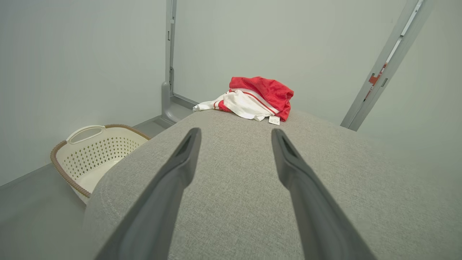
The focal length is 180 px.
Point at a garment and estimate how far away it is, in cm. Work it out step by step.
Pixel: (258, 97)
Edge pixels: (241, 116), (246, 77)
Span in the image = sqrt((246 - 241)**2 + (116 - 77)**2) = 39 px
Physical span ~ 10.0 cm
Distance = focal length * physical span / span in the image = 180 * 10.0 / 39 = 46.2 cm
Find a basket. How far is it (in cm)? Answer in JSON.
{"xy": [94, 152], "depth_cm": 60.3}
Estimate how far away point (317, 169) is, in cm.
30.1
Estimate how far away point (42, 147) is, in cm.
47.1
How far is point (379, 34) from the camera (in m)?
0.611
